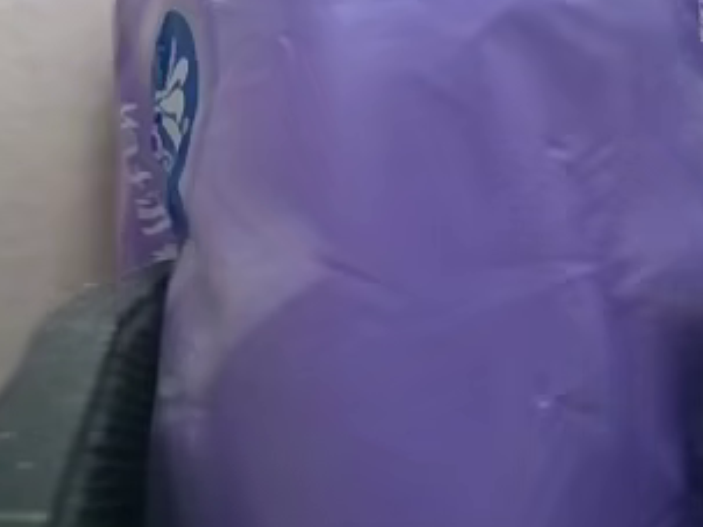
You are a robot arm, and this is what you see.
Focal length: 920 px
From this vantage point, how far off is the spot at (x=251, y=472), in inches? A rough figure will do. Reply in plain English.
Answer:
I'd say 3 inches.
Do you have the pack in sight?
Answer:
Yes.
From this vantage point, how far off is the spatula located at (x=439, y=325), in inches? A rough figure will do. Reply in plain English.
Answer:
I can't find the spatula in this picture.
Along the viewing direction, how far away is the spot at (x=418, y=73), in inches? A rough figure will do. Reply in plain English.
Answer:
That's 3 inches.
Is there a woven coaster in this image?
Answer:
No.
